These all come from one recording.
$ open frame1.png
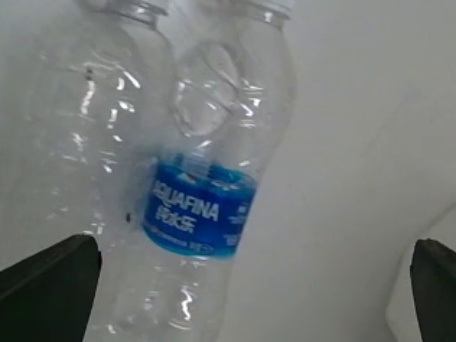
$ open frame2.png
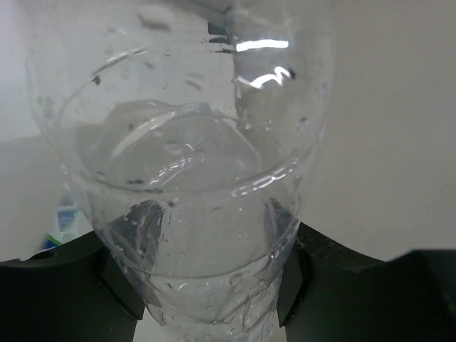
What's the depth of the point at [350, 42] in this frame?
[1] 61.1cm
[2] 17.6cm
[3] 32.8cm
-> [1]
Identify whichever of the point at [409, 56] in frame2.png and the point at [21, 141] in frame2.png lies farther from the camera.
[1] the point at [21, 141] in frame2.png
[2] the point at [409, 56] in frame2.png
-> [2]
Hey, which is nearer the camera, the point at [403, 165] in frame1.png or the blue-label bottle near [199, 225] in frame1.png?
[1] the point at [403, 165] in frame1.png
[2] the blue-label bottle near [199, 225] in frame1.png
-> [2]
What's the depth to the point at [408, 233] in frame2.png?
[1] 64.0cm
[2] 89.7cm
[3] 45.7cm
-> [1]
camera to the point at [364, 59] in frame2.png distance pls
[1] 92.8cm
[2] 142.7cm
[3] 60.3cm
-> [3]
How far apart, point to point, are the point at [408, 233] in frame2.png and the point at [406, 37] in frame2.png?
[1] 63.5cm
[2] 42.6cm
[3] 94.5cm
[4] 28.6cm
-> [2]
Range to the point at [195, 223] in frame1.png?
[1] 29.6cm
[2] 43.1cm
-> [1]
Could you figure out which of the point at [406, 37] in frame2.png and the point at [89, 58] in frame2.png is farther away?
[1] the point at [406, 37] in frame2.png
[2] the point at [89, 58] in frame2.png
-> [1]
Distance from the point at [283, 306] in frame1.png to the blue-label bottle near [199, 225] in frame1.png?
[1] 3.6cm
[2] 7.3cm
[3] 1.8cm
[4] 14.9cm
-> [4]
